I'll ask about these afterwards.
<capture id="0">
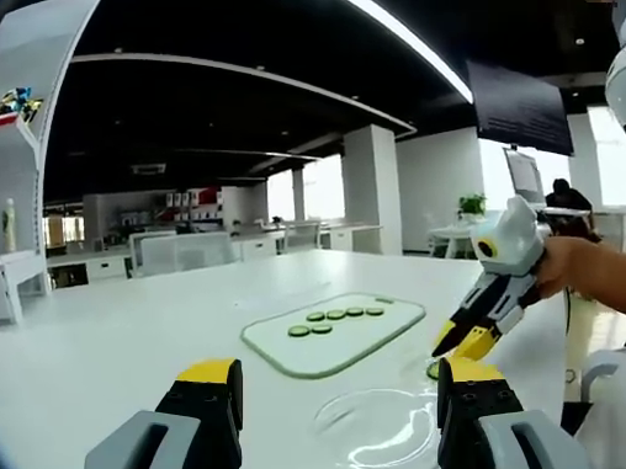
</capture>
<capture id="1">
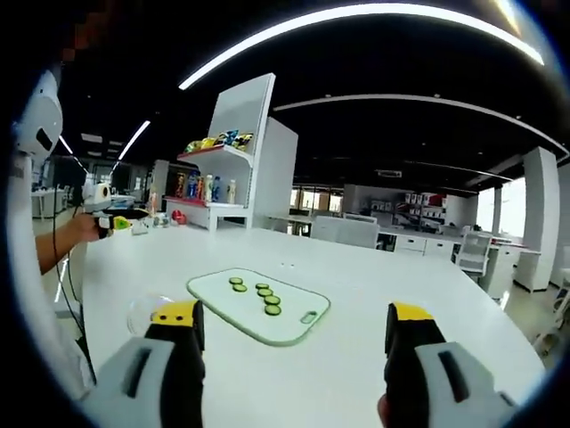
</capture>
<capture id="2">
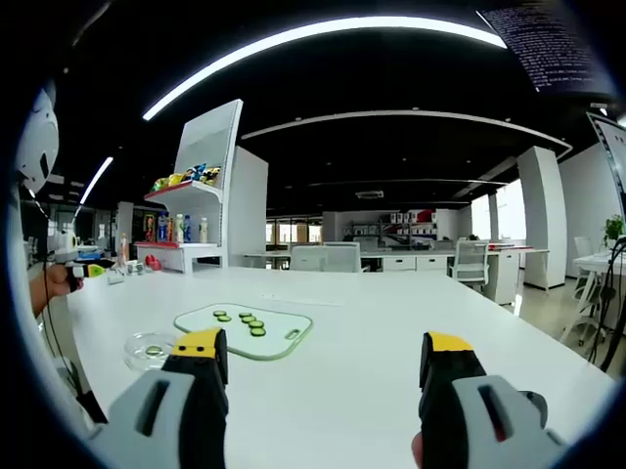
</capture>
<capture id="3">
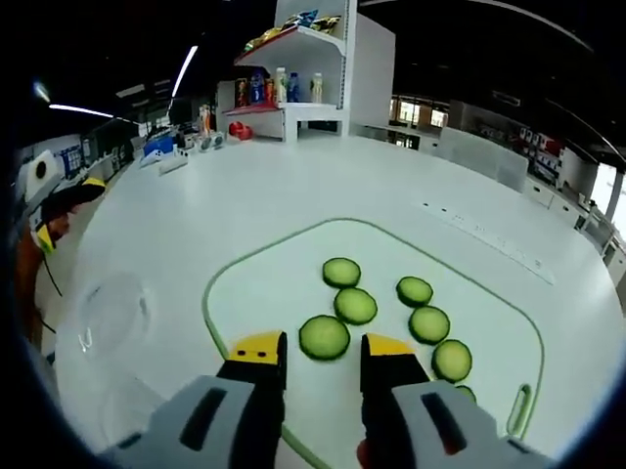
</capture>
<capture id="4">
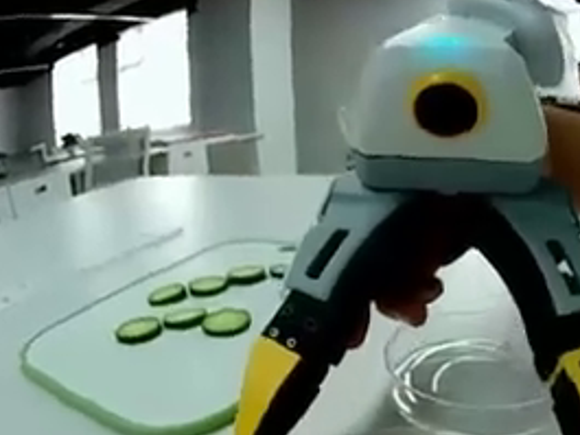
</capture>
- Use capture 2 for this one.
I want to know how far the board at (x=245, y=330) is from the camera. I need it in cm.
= 35.0
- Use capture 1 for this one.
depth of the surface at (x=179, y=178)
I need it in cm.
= 132.8
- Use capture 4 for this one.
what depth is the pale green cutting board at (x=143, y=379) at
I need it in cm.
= 24.5
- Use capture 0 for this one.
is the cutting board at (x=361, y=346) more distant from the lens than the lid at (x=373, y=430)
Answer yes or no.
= Yes
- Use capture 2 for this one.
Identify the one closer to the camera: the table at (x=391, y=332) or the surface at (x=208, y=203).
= table at (x=391, y=332)
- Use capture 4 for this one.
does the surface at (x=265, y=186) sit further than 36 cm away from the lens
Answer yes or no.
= Yes
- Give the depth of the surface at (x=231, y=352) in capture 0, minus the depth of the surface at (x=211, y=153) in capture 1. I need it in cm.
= -84.0
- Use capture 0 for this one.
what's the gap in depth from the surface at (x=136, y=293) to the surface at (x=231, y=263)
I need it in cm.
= 47.4
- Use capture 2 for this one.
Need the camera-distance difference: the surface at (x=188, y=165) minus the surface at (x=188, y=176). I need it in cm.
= 36.0
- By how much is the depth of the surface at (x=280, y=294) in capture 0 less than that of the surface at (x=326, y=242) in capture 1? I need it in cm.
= 48.5
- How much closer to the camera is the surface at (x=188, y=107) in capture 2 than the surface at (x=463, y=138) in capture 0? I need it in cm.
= 208.7
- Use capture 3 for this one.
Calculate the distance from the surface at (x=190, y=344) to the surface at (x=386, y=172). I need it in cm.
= 47.9
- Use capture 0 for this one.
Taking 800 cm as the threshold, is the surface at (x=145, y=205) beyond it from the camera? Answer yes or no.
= No
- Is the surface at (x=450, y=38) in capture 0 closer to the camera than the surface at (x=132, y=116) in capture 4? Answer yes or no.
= Yes
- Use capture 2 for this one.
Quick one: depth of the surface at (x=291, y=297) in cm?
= 62.7
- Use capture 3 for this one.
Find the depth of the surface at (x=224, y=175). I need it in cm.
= 40.3
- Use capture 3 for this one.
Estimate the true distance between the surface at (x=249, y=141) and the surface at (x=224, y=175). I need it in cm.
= 52.6
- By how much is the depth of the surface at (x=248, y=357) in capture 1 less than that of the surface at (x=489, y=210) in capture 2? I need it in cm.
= 455.7
